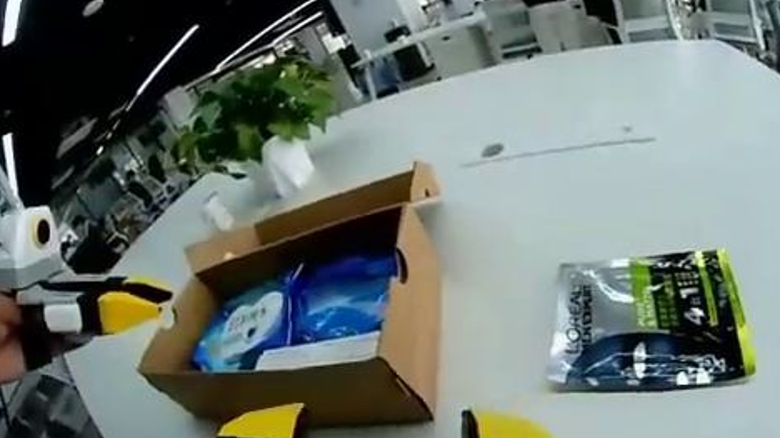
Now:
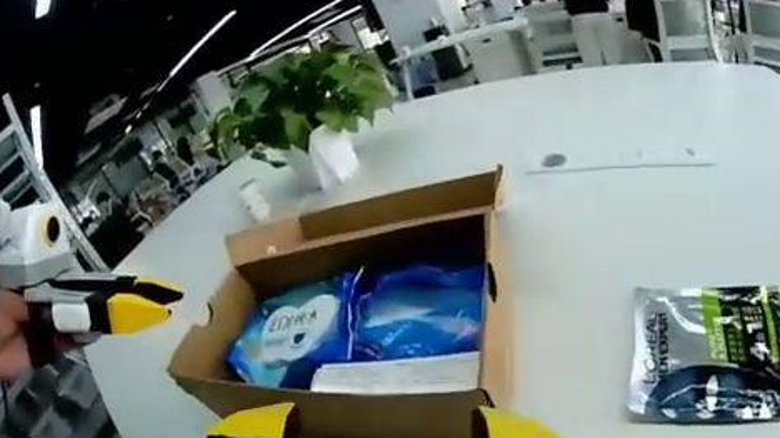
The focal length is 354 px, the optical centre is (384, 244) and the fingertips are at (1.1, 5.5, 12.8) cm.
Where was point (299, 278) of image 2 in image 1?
[252, 280]
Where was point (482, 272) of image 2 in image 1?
[394, 258]
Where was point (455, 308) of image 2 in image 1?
[377, 294]
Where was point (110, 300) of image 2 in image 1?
[101, 298]
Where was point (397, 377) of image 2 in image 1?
[322, 354]
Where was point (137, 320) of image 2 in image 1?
[128, 317]
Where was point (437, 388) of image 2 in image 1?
[347, 360]
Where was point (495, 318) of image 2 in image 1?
[403, 298]
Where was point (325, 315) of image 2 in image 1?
[272, 310]
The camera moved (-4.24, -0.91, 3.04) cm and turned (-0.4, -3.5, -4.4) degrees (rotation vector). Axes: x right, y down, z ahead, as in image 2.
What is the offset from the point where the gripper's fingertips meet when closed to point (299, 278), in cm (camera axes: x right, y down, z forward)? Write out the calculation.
In image 1: (252, 280)
Lens distortion: too large to triangulate
Depth by eye ≈ 36.8 cm
Right of the camera ≈ -9.1 cm
Down from the camera ≈ 3.7 cm
From the fingertips = (right, down, depth) - fingertips = (-9.1, 3.7, 36.8) - (1.1, 5.5, 12.8) = (-10.2, -1.8, 24.0) cm
Between the fingers? no
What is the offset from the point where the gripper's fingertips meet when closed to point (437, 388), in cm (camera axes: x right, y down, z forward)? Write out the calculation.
In image 1: (347, 360)
Lens distortion: too large to triangulate
Depth by eye ≈ 18.7 cm
Right of the camera ≈ 3.0 cm
Down from the camera ≈ 8.2 cm
From the fingertips = (right, down, depth) - fingertips = (3.0, 8.2, 18.7) - (1.1, 5.5, 12.8) = (1.9, 2.7, 5.9) cm
Between the fingers? no
